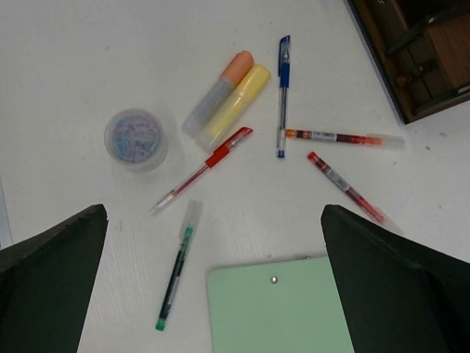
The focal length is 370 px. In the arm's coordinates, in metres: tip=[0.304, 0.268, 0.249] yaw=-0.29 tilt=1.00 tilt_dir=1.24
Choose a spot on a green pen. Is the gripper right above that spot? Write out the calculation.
Green pen: pixel (176, 275)
Where the gripper would land: (200, 216)
Error right in the picture ≈ -0.025 m
Error up in the picture ≈ -0.063 m
Picture right, in the arm's axes = (cos(yaw), sin(yaw)) = (cos(-0.29), sin(-0.29)) = (0.958, -0.286)
Picture up, in the arm's axes = (-sin(yaw), cos(yaw)) = (0.286, 0.958)
Move = error right * picture right + error up * picture up = -0.025 * (0.958, -0.286) + (-0.063) * (0.286, 0.958) = (-0.042, -0.053) m
Target = tip + move = (0.304, 0.268) + (-0.042, -0.053) = (0.262, 0.215) m
Length of the move = sqrt((-0.042)^2 + (-0.053)^2) = 0.068 m
Lined up (within 0.02 m)? 0.068 >= 0.02, so no
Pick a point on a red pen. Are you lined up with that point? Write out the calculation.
Red pen: pixel (202, 168)
Where the gripper would land: (200, 216)
Error right in the picture ≈ 0.002 m
Error up in the picture ≈ 0.054 m
Picture right, in the arm's axes = (cos(yaw), sin(yaw)) = (cos(-0.29), sin(-0.29)) = (0.958, -0.286)
Picture up, in the arm's axes = (-sin(yaw), cos(yaw)) = (0.286, 0.958)
Move = error right * picture right + error up * picture up = 0.002 * (0.958, -0.286) + 0.054 * (0.286, 0.958) = (0.017, 0.051) m
Target = tip + move = (0.304, 0.268) + (0.017, 0.051) = (0.321, 0.319) m
Length of the move = sqrt(0.017^2 + 0.051^2) = 0.054 m
Lined up (within 0.02 m)? 0.054 >= 0.02, so no
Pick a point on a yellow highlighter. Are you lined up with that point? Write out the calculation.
Yellow highlighter: pixel (236, 103)
Where the gripper would land: (200, 216)
Error right in the picture ≈ 0.041 m
Error up in the picture ≈ 0.126 m
Picture right, in the arm's axes = (cos(yaw), sin(yaw)) = (cos(-0.29), sin(-0.29)) = (0.958, -0.286)
Picture up, in the arm's axes = (-sin(yaw), cos(yaw)) = (0.286, 0.958)
Move = error right * picture right + error up * picture up = 0.041 * (0.958, -0.286) + 0.126 * (0.286, 0.958) = (0.075, 0.109) m
Target = tip + move = (0.304, 0.268) + (0.075, 0.109) = (0.379, 0.377) m
Length of the move = sqrt(0.075^2 + 0.109^2) = 0.132 m
Lined up (within 0.02 m)? 0.132 >= 0.02, so no
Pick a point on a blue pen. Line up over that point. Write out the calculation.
Blue pen: pixel (282, 95)
Where the gripper would land: (200, 216)
Error right in the picture ≈ 0.097 m
Error up in the picture ≈ 0.141 m
Picture right, in the arm's axes = (cos(yaw), sin(yaw)) = (cos(-0.29), sin(-0.29)) = (0.958, -0.286)
Picture up, in the arm's axes = (-sin(yaw), cos(yaw)) = (0.286, 0.958)
Move = error right * picture right + error up * picture up = 0.097 * (0.958, -0.286) + 0.141 * (0.286, 0.958) = (0.133, 0.107) m
Target = tip + move = (0.304, 0.268) + (0.133, 0.107) = (0.437, 0.375) m
Length of the move = sqrt(0.133^2 + 0.107^2) = 0.171 m
Lined up before the move (within 0.02 m)? 0.171 >= 0.02, so no
